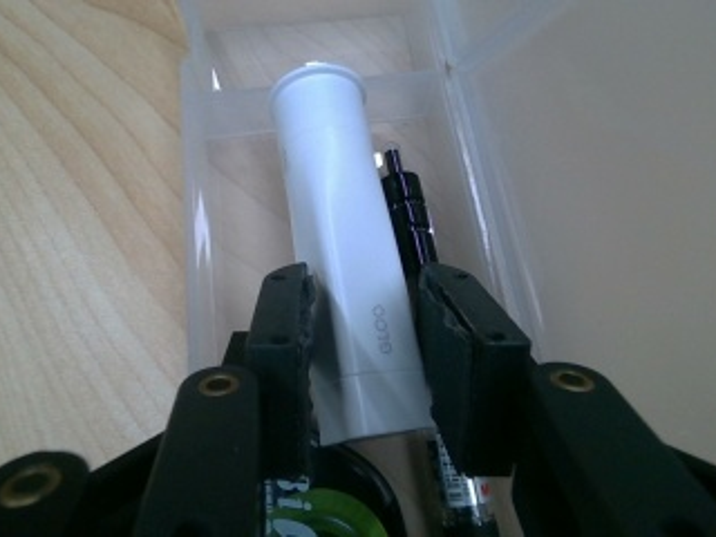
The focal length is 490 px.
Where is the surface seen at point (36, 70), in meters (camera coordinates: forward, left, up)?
(0.148, 0.103, 0.064)

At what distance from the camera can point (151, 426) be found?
118mm

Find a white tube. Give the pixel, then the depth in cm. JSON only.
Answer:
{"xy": [343, 258], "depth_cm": 9.5}

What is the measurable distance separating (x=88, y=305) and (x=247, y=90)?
0.079 meters

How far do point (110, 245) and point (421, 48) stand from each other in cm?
11.3

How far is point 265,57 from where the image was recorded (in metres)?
0.153

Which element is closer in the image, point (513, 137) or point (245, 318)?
point (245, 318)

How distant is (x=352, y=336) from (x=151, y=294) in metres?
0.067

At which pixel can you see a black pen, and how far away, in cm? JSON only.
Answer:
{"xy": [406, 202], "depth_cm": 11.6}

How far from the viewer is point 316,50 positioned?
15.5 centimetres

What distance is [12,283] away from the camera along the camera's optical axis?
126mm

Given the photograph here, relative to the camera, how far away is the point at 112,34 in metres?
0.154

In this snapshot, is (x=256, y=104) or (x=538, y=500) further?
(x=256, y=104)

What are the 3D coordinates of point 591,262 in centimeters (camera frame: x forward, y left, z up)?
(13.8, -6.4, 0.2)

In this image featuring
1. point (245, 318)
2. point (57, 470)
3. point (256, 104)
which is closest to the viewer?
point (57, 470)

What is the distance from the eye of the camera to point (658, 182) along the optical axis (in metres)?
0.137

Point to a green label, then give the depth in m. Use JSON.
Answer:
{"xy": [332, 513], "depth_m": 0.100}

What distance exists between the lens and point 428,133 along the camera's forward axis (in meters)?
0.148

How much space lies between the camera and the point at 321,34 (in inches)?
6.20

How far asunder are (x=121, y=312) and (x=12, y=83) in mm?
87
